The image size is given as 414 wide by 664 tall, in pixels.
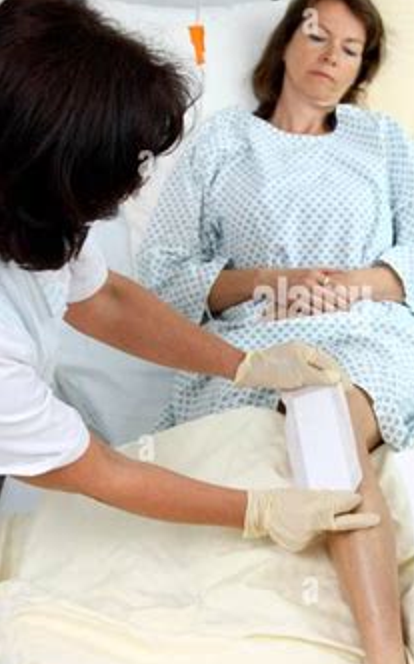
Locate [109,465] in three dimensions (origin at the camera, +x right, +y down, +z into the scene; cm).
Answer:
(-13, 18, 149)

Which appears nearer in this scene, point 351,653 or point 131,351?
point 351,653

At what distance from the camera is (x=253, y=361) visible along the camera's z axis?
189 centimetres

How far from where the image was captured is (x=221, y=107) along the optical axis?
2668mm

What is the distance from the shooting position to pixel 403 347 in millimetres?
2078

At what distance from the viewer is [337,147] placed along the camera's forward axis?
2.45 m

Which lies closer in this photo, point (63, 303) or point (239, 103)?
point (63, 303)

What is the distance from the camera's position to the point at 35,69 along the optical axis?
126 cm

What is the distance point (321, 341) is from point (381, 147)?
59 cm

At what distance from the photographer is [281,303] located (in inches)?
87.7

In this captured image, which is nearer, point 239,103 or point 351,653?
point 351,653

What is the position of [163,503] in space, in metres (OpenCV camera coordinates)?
(-0.06, 0.23, 1.53)

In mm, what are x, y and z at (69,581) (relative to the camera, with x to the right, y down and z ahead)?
(-202, 368, 1664)

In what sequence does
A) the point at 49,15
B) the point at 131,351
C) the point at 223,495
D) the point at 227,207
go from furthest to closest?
the point at 227,207 → the point at 131,351 → the point at 223,495 → the point at 49,15

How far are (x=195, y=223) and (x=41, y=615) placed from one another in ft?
3.40

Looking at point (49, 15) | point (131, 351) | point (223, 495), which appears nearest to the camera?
point (49, 15)

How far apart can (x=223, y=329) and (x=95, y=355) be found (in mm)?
367

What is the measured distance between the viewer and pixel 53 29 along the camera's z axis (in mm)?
1300

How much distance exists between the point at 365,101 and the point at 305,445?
1.13 meters

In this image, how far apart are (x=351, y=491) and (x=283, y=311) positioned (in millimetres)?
625

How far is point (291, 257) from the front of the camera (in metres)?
2.32

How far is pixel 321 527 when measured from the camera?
157 centimetres

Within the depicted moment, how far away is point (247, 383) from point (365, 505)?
33cm
